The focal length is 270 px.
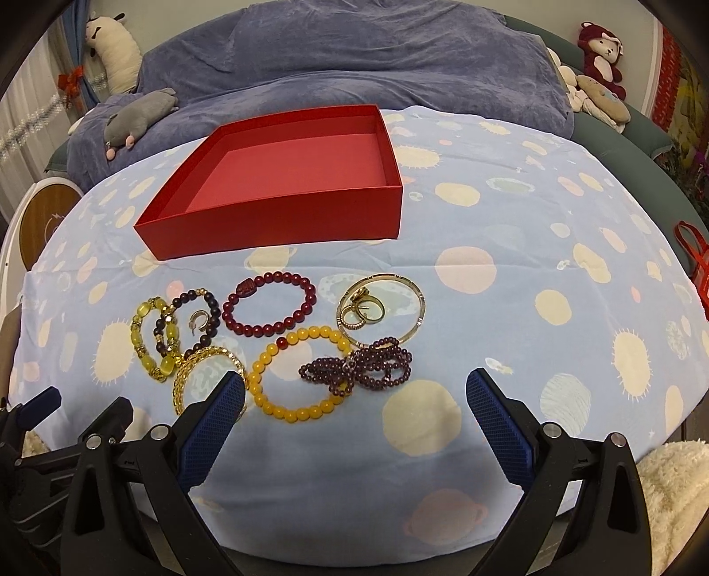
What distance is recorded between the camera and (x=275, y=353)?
168mm

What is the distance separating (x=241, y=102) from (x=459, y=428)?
44.06 inches

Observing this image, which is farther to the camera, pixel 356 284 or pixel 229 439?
pixel 356 284

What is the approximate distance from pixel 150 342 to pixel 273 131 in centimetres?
33.3

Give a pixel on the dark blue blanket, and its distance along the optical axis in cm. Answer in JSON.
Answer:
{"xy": [355, 67], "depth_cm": 88.5}

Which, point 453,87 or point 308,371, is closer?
point 308,371

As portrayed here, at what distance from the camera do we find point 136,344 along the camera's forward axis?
0.562 feet

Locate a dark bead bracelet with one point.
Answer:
(215,313)

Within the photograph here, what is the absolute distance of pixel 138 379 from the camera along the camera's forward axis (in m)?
0.156

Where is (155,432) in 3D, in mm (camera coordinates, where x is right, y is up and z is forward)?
(-63, -42, 61)

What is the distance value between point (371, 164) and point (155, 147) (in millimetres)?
997

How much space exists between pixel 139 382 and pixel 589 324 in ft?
1.180

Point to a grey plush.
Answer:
[138, 120]

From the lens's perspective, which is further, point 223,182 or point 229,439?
point 223,182

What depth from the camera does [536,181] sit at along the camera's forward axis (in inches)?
11.03

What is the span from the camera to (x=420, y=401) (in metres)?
0.147

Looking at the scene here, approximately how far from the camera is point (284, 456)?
0.132 m

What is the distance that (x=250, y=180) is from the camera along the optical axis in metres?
0.295

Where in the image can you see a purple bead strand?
[381,370]

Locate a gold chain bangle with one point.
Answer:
(184,377)

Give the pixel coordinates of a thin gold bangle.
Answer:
(419, 306)

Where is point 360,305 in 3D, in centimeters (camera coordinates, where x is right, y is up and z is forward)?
(0.3, -0.5, 18.7)

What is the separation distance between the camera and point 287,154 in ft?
1.074
